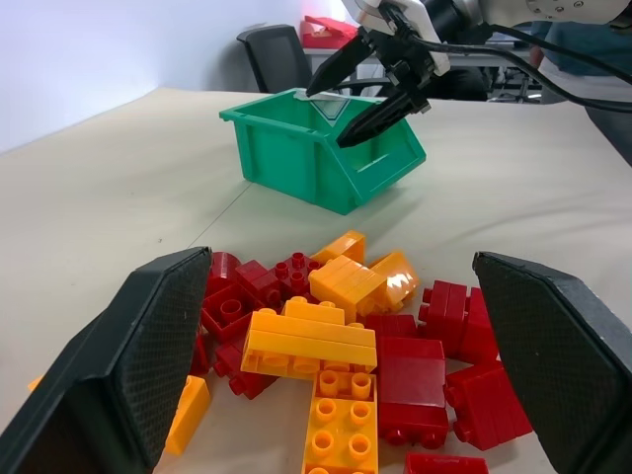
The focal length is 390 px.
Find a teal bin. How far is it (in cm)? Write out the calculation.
Location: (290, 153)
Opposite edges: (237, 141), (419, 164)
Size in pixels = sqrt((419 - 237)^2 + (164 - 141)^2) = 183 px
Real size ≈ 19.0 cm
Depth = focal length * real size / size in pixels = 390 * 19.0 / 183 = 40.5 cm
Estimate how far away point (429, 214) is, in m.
0.363
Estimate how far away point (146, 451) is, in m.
0.065
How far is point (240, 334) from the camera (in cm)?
21.8
